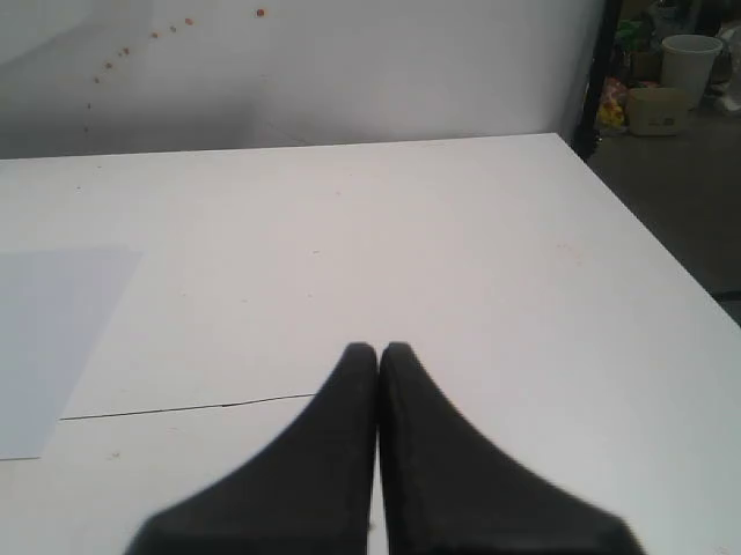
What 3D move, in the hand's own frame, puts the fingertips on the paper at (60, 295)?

left by 23.6 centimetres, down by 11.0 centimetres, forward by 30.5 centimetres

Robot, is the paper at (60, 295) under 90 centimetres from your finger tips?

yep

